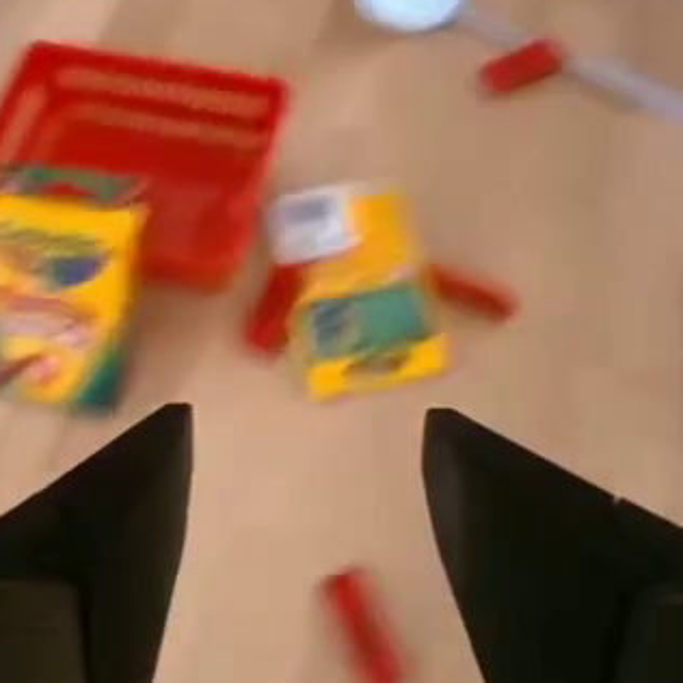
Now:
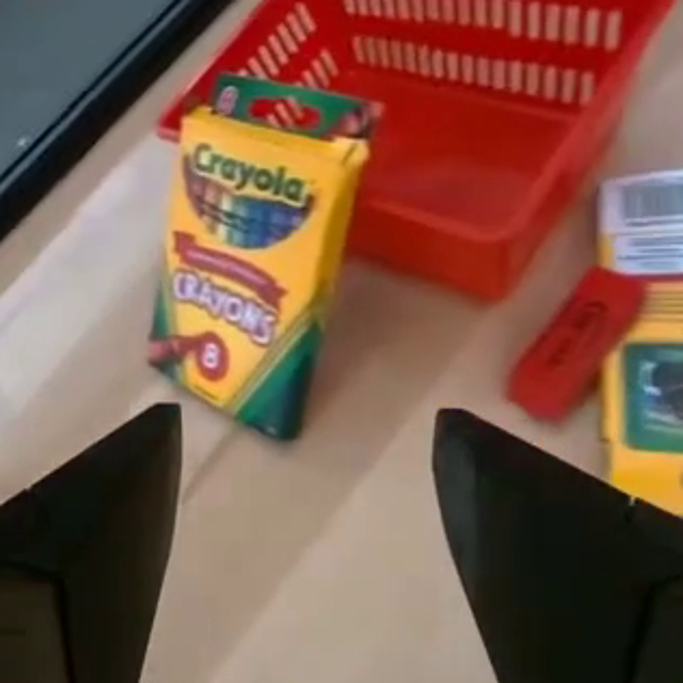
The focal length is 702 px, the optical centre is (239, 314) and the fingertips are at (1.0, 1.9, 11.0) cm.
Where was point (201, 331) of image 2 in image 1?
[29, 354]
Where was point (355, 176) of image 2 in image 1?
[138, 233]
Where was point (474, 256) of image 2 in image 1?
[212, 271]
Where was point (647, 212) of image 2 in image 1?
[296, 221]
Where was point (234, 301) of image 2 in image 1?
[54, 328]
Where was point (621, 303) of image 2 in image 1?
[293, 281]
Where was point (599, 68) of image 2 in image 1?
[249, 128]
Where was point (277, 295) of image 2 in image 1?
[89, 318]
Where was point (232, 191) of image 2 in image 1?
[38, 253]
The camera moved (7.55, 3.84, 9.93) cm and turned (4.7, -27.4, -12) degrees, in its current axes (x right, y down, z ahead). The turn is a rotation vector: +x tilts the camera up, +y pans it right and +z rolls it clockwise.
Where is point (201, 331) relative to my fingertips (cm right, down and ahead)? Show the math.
Same point in image 1: (29, 354)
Lens distortion: small
Corrected for the turn = (29, 354) rotated by (-4.7, 27.4, 12) degrees = (360, 402)
Disparity in x = 360 − 201 = 159 px
Pixels from centre = 360 − 239 = 121 px
Depth = (focal length × move right − pixels from centre × move ahead) ÷ disparity = (702 × 7.55 − 121 × 9.93) ÷ 159 = (5300.1 − 1201.53) ÷ 159 = 4098.57 ÷ 159 = 25.8 cm
Right of the camera = (x − centre x) × depth ÷ focal length = (201 − 239) × 25.8 ÷ 702 = -1.4 cm
Down from the camera = (y − centre y) × depth ÷ focal length = (331 − 314) × 25.8 ÷ 702 = 0.6 cm
Offset = (right, down, depth) − fingertips = (-1.4, 0.6, 25.8) − (1.0, 1.9, 11.0) = (-2.4, -1.3, 14.8) cm
Would closing now pinch that exact spot? no
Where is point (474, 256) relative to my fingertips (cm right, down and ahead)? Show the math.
Same point in image 1: (212, 271)
Lens distortion: small
Corrected for the turn = (212, 271) rotated by (-4.7, 27.4, 12) degrees = (571, 361)
Disparity in y = 361 − 256 = 105 px
Pixels from centre = 361 − 314 = 47 px
Depth = (focal length × move down − pixels from centre × move ahead) ÷ disparity = (702 × 3.84 − 47 × 9.93) ÷ 105 = (2695.68 − 466.71) ÷ 105 = 2228.97 ÷ 105 = 21.2 cm
Right of the camera = (x − centre x) × depth ÷ focal length = (474 − 239) × 21.2 ÷ 702 = 7.1 cm
Down from the camera = (y − centre y) × depth ÷ focal length = (256 − 314) × 21.2 ÷ 702 = -1.8 cm
Offset = (right, down, depth) − fingertips = (7.1, -1.8, 21.2) − (1.0, 1.9, 11.0) = (6.1, -3.7, 10.2) cm
Would closing now pinch that exact spot? no
